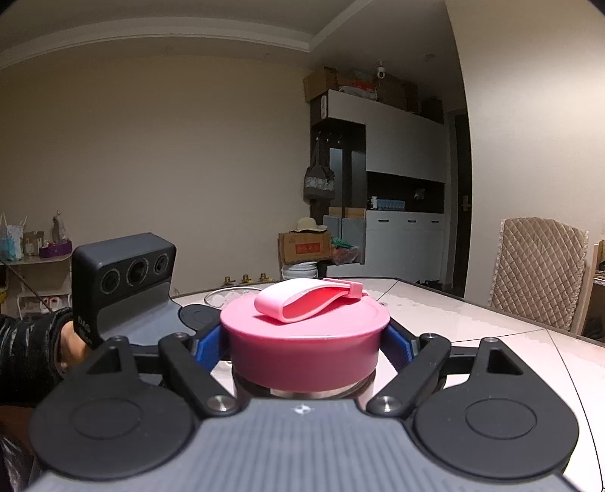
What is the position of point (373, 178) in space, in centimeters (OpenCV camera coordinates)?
(66.8, -72.9, 258.0)

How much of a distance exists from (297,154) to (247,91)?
0.76 m

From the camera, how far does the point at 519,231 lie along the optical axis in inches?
35.62

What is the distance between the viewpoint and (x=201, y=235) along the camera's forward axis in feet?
7.41

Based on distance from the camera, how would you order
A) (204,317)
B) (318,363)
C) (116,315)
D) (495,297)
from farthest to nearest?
1. (495,297)
2. (204,317)
3. (116,315)
4. (318,363)

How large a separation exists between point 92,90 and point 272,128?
5.790 ft

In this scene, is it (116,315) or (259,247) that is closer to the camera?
(116,315)

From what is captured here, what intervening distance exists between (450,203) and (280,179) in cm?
192.2

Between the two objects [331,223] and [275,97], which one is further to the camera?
[331,223]

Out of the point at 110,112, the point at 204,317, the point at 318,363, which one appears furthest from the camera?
the point at 110,112

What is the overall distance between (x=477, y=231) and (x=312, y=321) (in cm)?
145.0

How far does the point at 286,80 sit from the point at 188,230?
163.9cm

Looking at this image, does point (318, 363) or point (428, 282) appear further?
point (428, 282)

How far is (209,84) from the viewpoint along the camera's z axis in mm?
2044

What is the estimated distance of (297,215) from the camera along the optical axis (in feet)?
8.43

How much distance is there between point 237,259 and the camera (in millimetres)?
2411

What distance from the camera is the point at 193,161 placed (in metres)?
2.13

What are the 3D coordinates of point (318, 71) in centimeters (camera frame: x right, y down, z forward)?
(12.9, -162.2, 211.1)

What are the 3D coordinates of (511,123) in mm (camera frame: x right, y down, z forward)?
(988, -626, 960)

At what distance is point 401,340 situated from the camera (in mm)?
109

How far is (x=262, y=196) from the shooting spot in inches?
94.96

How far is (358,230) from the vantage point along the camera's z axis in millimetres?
2510

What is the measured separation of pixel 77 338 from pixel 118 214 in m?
2.25
